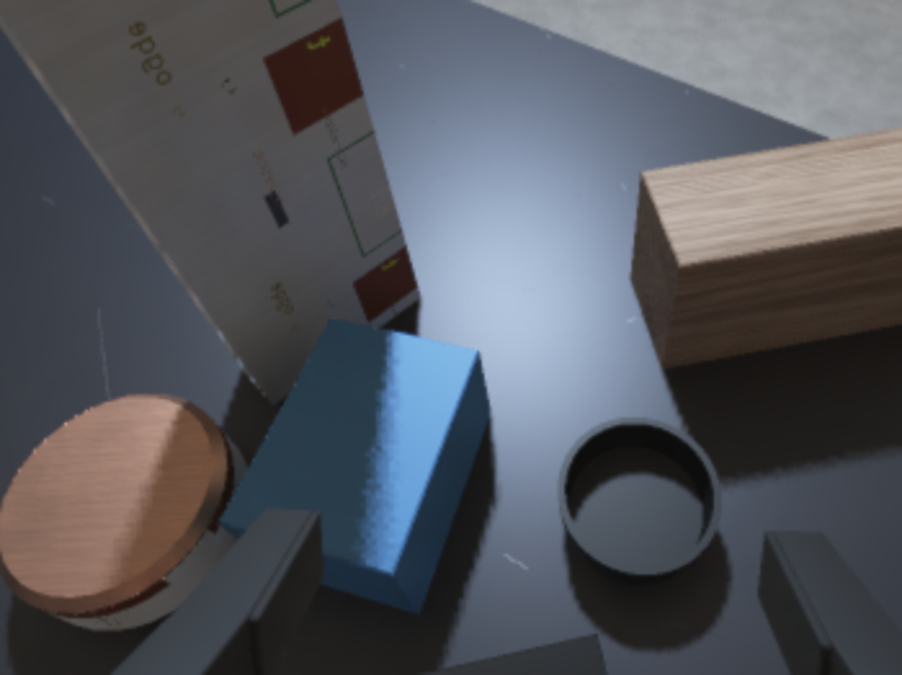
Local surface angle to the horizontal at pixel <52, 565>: 0 degrees
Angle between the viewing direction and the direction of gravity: 34 degrees
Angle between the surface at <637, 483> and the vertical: 90 degrees
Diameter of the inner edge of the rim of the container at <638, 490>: 5.5 centimetres
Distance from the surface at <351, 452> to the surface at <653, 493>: 11.9 centimetres
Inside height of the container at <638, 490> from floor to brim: 1.8 centimetres
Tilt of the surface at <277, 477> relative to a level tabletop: 0 degrees
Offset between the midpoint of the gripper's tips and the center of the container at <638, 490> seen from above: 7.5 centimetres
